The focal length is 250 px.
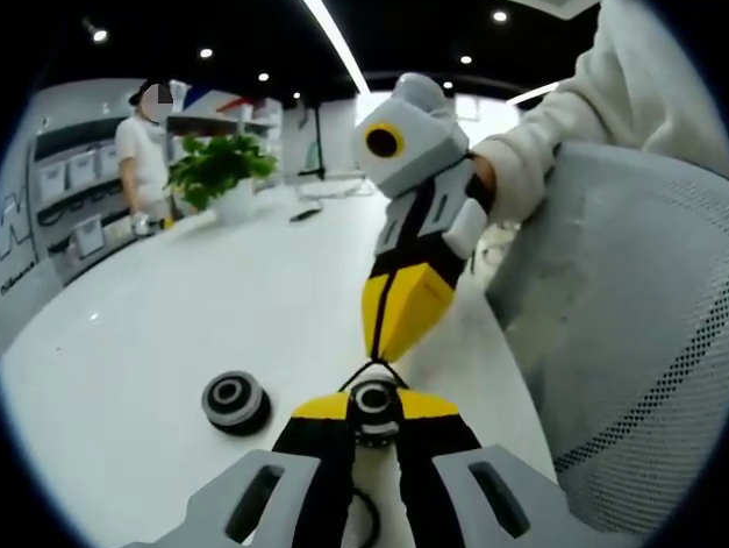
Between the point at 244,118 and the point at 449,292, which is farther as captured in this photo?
the point at 244,118

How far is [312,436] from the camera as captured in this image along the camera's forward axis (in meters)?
0.070

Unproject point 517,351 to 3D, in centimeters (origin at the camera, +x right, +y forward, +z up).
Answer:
(14.5, 19.3, -7.3)

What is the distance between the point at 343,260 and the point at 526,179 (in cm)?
24.9

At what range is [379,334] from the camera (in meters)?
0.121

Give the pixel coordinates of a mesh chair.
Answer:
(644, 343)

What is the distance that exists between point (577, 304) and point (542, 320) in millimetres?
41

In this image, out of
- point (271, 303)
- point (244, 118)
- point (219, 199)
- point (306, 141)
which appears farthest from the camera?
point (306, 141)

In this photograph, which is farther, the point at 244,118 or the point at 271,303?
the point at 244,118

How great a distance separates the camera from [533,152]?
0.580ft

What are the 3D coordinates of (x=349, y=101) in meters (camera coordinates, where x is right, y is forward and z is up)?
(-0.336, 4.260, 3.595)

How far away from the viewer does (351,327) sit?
0.208 metres

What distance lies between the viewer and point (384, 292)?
131 millimetres

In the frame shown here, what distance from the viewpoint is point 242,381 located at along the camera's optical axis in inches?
5.16

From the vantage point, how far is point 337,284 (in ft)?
0.916

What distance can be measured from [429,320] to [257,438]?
0.120 meters

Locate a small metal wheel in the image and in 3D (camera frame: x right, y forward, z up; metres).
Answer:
(376, 405), at (0.006, 0.116, -0.068)

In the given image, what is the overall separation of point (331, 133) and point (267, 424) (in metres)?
5.370

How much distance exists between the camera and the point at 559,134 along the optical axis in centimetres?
17.5
